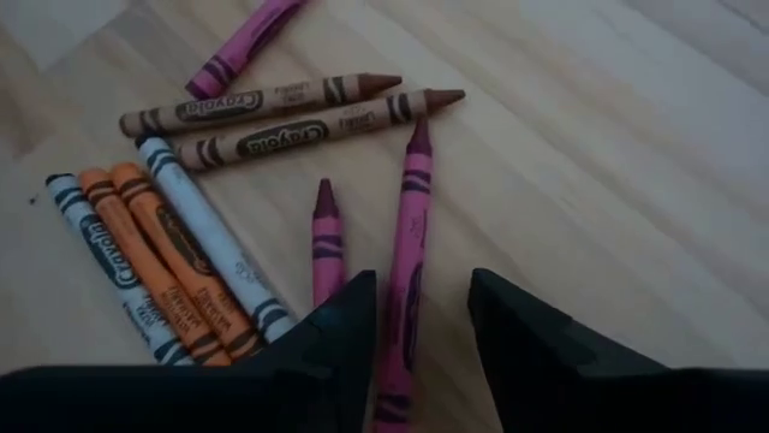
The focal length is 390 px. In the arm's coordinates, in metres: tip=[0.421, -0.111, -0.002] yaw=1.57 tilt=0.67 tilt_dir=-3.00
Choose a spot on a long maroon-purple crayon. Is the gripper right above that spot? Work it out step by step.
Long maroon-purple crayon: pixel (409, 260)
Where the gripper would land: (427, 284)
Offset right in the image ≈ -0.005 m
Offset up in the image ≈ 0.005 m
Image right, in the arm's axes = (cos(yaw), sin(yaw)) = (cos(1.57), sin(1.57)) = (0.001, 1.000)
Image up, in the arm's axes = (-sin(yaw), cos(yaw)) = (-1.000, 0.001)
Move = offset right × image right + offset up × image up = -0.005 × (0.001, 1.000) + 0.005 × (-1.000, 0.001) = (-0.005, -0.005) m
Target = tip + move = (0.421, -0.111) + (-0.005, -0.005) = (0.416, -0.116) m
Distance to move = √((-0.005)² + (-0.005)²) = 0.007 m
Lined up (within 0.02 m)? 0.007 < 0.02, so yes
